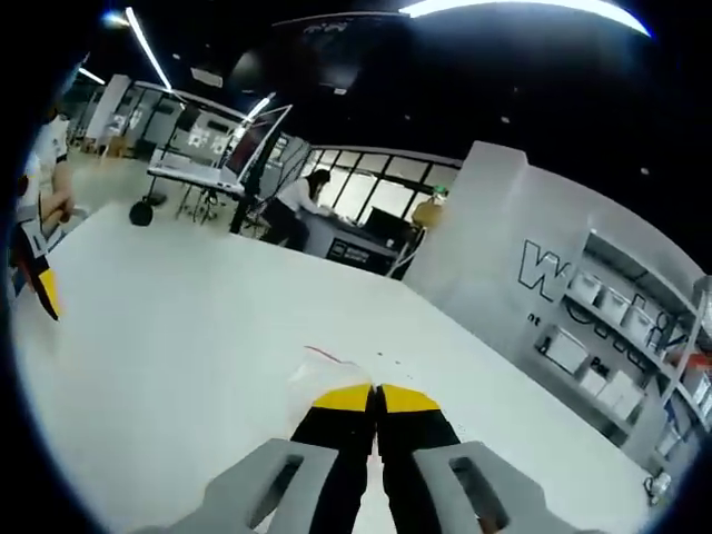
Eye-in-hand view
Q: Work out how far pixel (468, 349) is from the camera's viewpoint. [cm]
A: Approximately 66.5 cm.
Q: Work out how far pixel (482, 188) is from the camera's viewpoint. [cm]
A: Approximately 242.2 cm.
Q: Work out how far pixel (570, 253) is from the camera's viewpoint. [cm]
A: Approximately 183.1 cm.
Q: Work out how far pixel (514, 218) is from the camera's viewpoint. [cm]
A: Approximately 226.4 cm.
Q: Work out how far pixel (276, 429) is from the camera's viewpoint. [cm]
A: Approximately 17.3 cm.
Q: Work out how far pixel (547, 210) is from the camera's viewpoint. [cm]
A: Approximately 202.6 cm.
